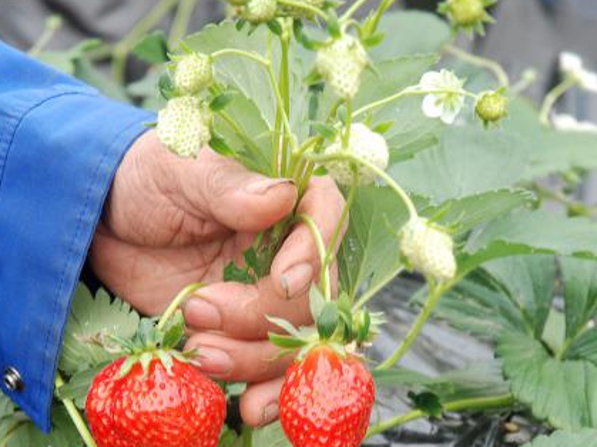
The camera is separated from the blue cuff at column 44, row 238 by 0.685 meters.
